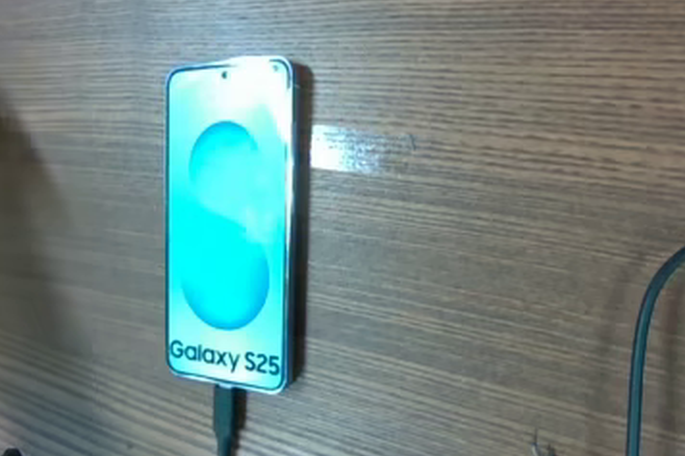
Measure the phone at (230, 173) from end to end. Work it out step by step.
Real size ≈ 14.6 cm
Endpoints: (230, 60), (230, 385)
Apparent size = 385 - 60 = 325 px
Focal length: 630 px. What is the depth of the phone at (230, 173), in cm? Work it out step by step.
Depth = focal length * real size / apparent size = 630 * 14.6 / 325 = 28.3 cm
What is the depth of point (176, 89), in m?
0.291
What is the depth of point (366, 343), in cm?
26.4
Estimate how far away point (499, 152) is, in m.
0.235
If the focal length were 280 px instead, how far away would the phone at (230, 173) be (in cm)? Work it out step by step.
Depth = focal length * real size / apparent size = 280 * 14.6 / 325 = 12.6 cm
